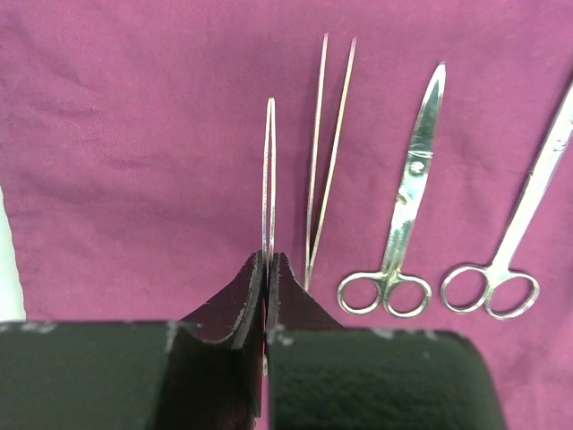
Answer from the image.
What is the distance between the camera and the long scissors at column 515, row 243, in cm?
18.6
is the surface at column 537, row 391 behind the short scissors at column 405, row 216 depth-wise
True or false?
true
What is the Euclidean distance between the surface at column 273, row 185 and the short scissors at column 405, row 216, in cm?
7.0
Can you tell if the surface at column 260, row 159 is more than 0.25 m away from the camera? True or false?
false
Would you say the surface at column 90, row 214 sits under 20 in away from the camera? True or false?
true
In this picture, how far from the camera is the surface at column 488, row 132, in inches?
6.5
